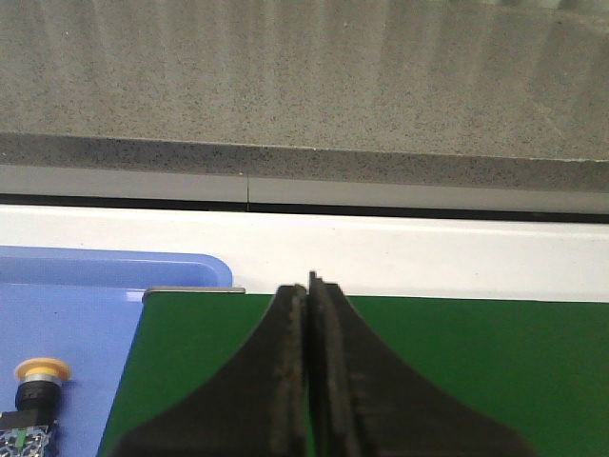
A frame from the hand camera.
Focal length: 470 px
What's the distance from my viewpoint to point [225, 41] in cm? The z-distance from the camera to point [225, 41] is 73 cm.
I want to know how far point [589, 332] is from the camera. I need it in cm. From the viewpoint of this photo, point [589, 332] is 37 cm away.
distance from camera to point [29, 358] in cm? The distance from the camera to point [29, 358] comes out to 39 cm.
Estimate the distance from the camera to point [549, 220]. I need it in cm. Relative to the camera, point [549, 220] sits at a depth of 59 cm.
